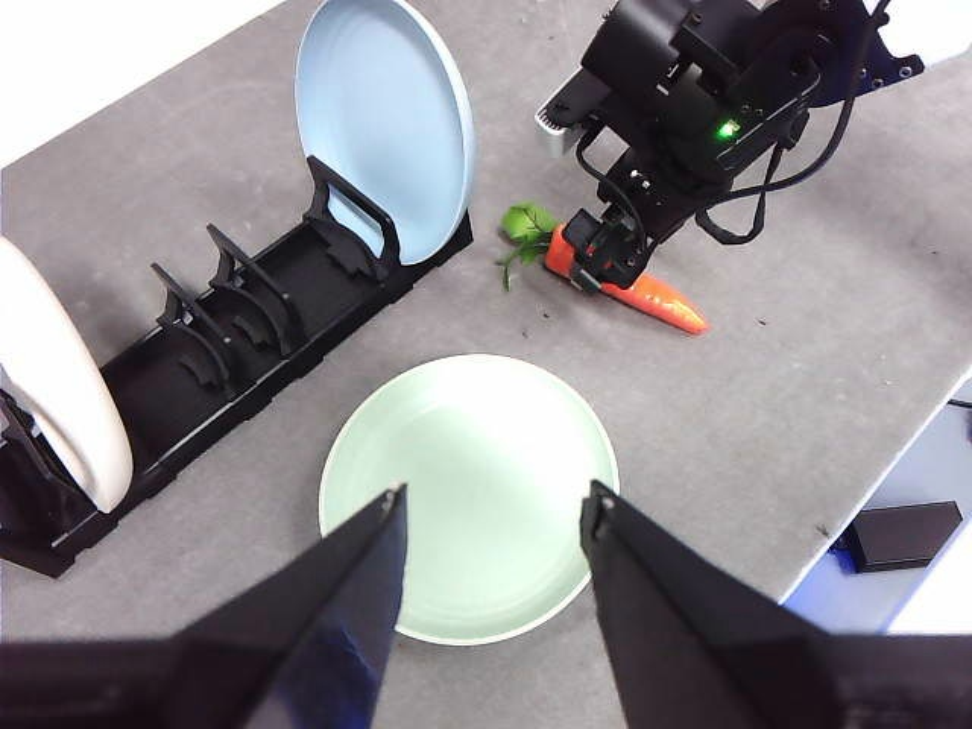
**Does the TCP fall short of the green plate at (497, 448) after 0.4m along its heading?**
no

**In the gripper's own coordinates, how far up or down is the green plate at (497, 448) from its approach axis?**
down: 0.157m

